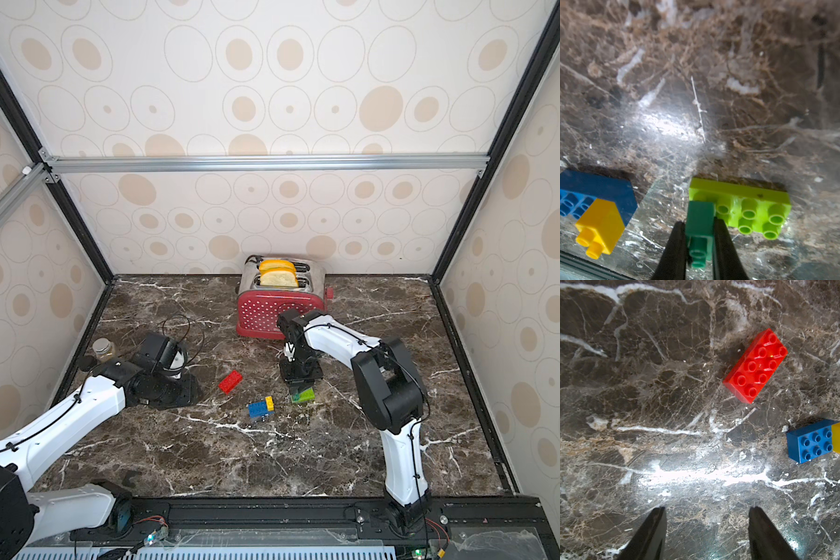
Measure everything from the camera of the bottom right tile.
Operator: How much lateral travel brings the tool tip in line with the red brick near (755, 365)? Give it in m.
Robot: Approximately 0.046 metres right.
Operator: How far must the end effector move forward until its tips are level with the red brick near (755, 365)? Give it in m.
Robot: 0.103 metres or so.
